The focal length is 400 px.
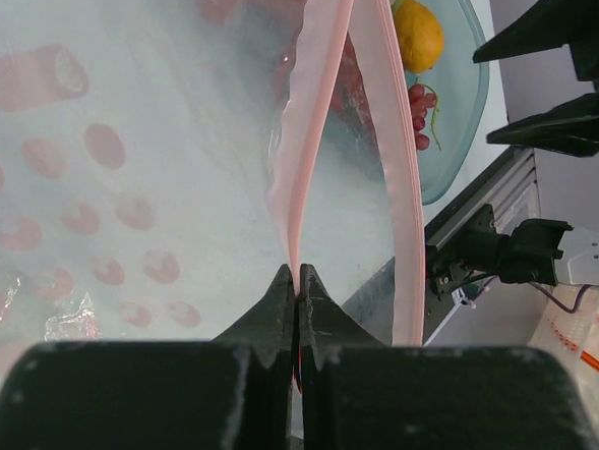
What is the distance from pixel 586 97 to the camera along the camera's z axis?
0.910ft

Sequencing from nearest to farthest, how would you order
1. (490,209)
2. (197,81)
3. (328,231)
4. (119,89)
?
(119,89)
(197,81)
(328,231)
(490,209)

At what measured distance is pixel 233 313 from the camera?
1.246 feet

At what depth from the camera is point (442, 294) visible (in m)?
0.61

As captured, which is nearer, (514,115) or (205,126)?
(205,126)

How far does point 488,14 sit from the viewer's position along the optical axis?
2.131ft

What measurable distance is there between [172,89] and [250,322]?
0.27 metres

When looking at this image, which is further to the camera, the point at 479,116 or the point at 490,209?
the point at 490,209

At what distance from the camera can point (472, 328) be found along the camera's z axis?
695 mm

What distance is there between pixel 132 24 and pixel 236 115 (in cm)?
10.1

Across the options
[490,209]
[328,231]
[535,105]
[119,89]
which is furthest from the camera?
[535,105]

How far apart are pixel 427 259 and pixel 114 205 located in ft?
1.43

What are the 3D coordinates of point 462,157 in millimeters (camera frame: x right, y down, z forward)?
(194, -81, 472)

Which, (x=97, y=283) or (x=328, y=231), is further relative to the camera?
(x=328, y=231)

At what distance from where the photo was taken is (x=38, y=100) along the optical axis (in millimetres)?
271

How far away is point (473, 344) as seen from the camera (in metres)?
0.70

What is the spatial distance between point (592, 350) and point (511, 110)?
1.646 feet

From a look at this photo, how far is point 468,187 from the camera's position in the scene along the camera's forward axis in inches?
25.99

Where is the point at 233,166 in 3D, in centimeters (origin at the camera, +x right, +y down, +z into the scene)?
(-5.8, -5.2, 35.2)

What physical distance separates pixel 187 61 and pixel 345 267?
0.28m

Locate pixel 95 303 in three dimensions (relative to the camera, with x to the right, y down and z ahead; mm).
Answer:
(-162, 63, 314)

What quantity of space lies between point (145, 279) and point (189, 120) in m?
0.14

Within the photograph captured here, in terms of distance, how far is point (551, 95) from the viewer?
0.72 m
